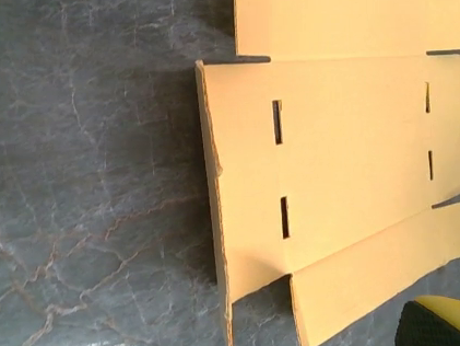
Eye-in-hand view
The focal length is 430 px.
Depth-wise, along the approach, the cardboard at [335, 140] lies in front of the fingers by 136 mm.
To grasp the cardboard, the jaws have to slide right.
